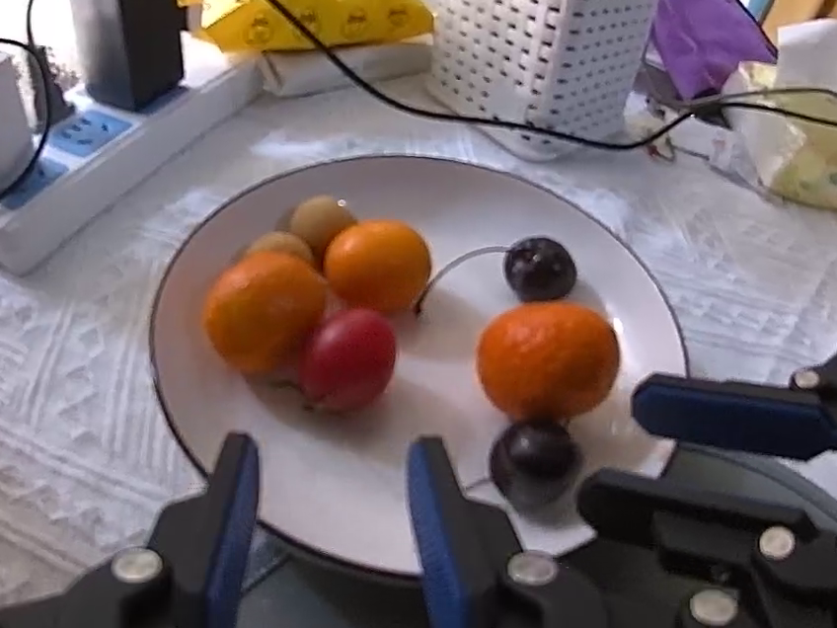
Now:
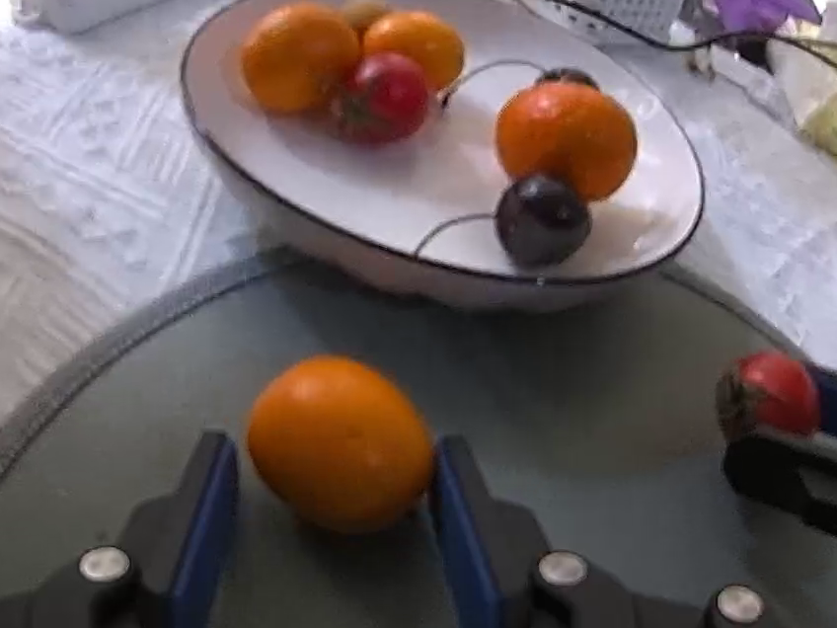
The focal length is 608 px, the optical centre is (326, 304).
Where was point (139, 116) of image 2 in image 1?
[115, 381]
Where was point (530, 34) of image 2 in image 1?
[489, 192]
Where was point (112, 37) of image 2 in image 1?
[63, 271]
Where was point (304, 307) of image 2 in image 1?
[323, 589]
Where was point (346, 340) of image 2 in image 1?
[368, 613]
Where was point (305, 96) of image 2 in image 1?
[274, 361]
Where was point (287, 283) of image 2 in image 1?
[303, 567]
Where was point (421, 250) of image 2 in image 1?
hidden
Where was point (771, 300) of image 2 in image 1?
hidden
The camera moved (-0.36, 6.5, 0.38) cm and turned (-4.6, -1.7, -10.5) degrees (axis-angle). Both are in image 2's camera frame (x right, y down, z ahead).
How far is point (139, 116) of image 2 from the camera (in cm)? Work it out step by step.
Same point in image 1: (115, 381)
Lens distortion: too large to triangulate
Depth by eye ≈ 20.3 cm
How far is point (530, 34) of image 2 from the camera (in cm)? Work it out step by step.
Same point in image 1: (489, 192)
Lens distortion: too large to triangulate
Depth by eye ≈ 23.2 cm
